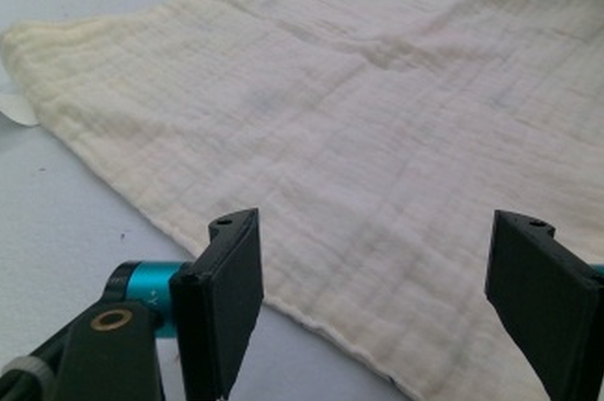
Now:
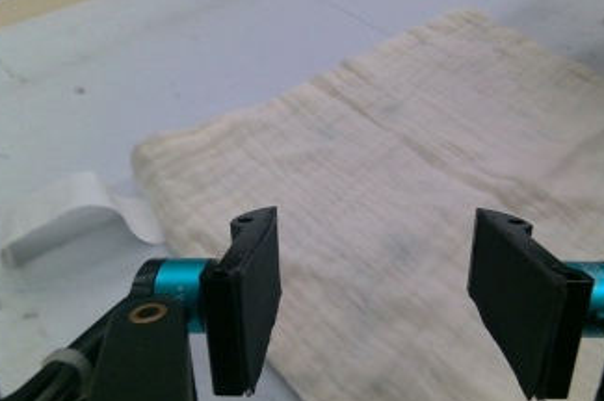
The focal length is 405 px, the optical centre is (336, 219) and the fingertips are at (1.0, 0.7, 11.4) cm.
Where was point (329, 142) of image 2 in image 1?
[207, 33]
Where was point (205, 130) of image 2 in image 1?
[79, 27]
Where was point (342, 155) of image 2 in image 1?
[218, 41]
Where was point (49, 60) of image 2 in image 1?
out of view
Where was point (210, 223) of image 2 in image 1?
[79, 98]
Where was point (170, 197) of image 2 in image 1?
[37, 78]
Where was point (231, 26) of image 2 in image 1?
out of view
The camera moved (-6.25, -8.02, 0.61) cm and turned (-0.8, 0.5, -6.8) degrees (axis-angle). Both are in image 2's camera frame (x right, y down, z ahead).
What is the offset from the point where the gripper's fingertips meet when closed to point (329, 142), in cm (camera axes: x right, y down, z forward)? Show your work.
Match in image 1: (207, 33)
Lens distortion: small
Without the rotation = (207, 33) rotated by (0.8, -0.5, 6.8) degrees = (226, 11)
Shift in y = 11 - 142 = -131 px
Pixels from centre = 11 - 219 = -208 px
Depth = (focal length * move down - pixels from centre * move ahead) / shift = (405 * (-8.02) - (-208) * 0.61) / (-131) = (-3248.1 - (-126.88)) / (-131) = -3121.22 / (-131) = 23.8 cm
Right of the camera = (x - centre x) * depth / focal length = (329 - 336) * 23.8 / 405 = -0.4 cm
Down from the camera = (y - centre y) * depth / focal length = (142 - 219) * 23.8 / 405 = -4.5 cm
From the fingertips = (right, down, depth) - fingertips = (-0.4, -4.5, 23.8) - (1.0, 0.7, 11.4) = (-1.4, -5.2, 12.4) cm
Between the fingers? no
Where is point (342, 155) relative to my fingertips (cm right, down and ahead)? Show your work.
Match in image 1: (218, 41)
Lens distortion: small
Without the rotation = (218, 41) rotated by (0.8, -0.5, 6.8) degrees = (236, 21)
Shift in y = 21 - 155 = -134 px
Pixels from centre = 21 - 219 = -198 px
Depth = (focal length * move down - pixels from centre * move ahead) / shift = (405 * (-8.02) - (-198) * 0.61) / (-134) = (-3248.1 - (-120.78)) / (-134) = -3127.32 / (-134) = 23.3 cm
Right of the camera = (x - centre x) * depth / focal length = (342 - 336) * 23.3 / 405 = 0.3 cm
Down from the camera = (y - centre y) * depth / focal length = (155 - 219) * 23.3 / 405 = -3.7 cm
From the fingertips = (right, down, depth) - fingertips = (0.3, -3.7, 23.3) - (1.0, 0.7, 11.4) = (-0.7, -4.4, 11.9) cm
Between the fingers? no
